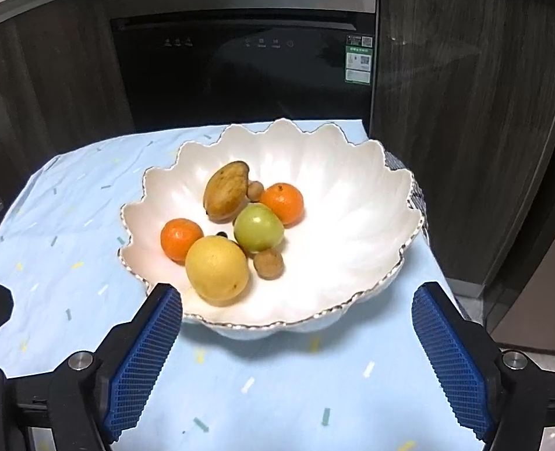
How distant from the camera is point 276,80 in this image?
24.12 inches

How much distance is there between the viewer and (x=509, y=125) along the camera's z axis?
1.592 feet

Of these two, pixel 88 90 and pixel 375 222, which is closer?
pixel 375 222

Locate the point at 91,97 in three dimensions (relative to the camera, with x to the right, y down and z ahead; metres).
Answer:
(-0.451, -0.293, 0.734)

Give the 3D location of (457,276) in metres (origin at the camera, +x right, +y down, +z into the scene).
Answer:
(0.422, 0.128, 0.768)

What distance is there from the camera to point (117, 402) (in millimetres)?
69

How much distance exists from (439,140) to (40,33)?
814 mm

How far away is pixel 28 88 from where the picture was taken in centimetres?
56.7

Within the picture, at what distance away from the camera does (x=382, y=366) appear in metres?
0.267

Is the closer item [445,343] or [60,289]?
[445,343]

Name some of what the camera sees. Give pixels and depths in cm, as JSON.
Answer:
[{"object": "scalloped white bowl", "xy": [350, 196], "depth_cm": 39.1}]

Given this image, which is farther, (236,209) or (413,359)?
(236,209)

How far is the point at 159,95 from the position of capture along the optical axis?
749mm

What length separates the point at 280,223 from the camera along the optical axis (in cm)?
34.1

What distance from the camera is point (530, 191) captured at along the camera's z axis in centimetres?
54.1

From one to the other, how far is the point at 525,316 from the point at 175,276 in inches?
26.62

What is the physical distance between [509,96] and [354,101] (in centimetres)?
26.7

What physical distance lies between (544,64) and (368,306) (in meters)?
0.455
